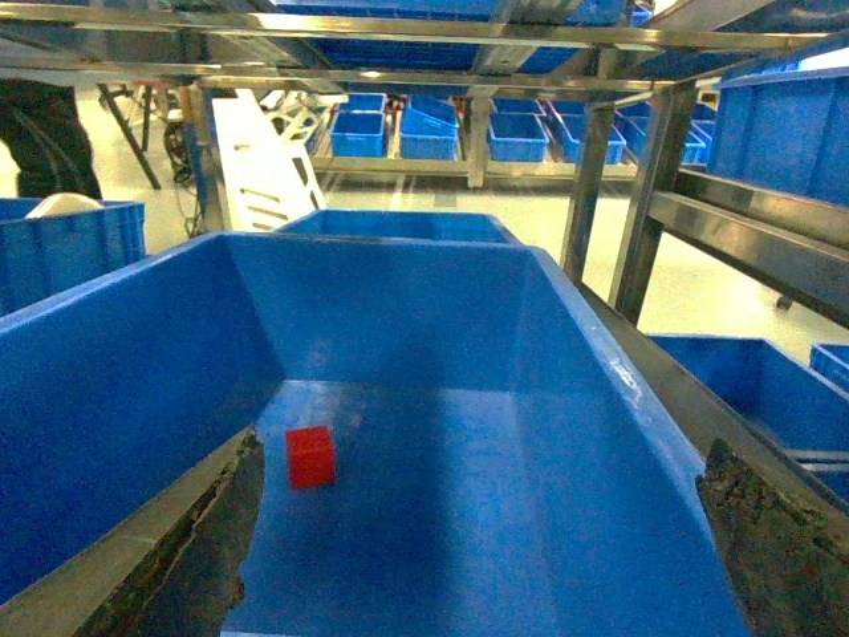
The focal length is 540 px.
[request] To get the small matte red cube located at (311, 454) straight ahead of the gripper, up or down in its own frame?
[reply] down
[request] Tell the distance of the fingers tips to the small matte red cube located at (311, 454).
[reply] 349 millimetres
